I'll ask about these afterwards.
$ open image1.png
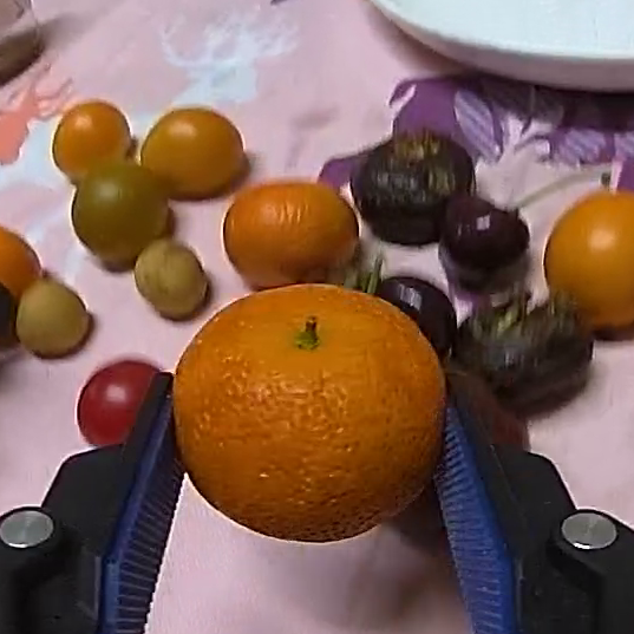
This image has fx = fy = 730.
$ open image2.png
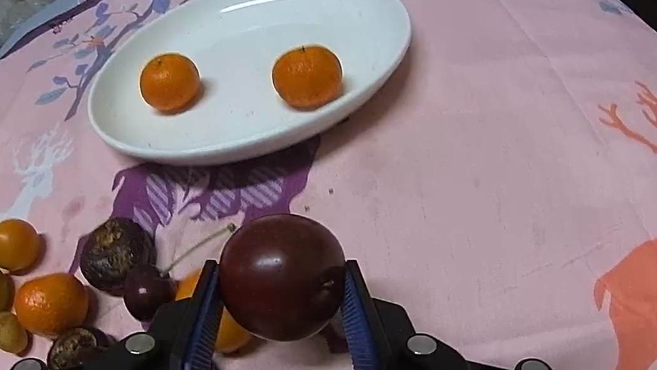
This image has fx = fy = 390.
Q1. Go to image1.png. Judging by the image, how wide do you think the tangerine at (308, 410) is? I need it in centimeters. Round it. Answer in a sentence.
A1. The real-world width of the tangerine at (308, 410) is close to 4 centimeters.

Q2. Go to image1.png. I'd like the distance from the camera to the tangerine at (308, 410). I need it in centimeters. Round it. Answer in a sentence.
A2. Looking through the camera, the tangerine at (308, 410) is about 10 centimeters away.

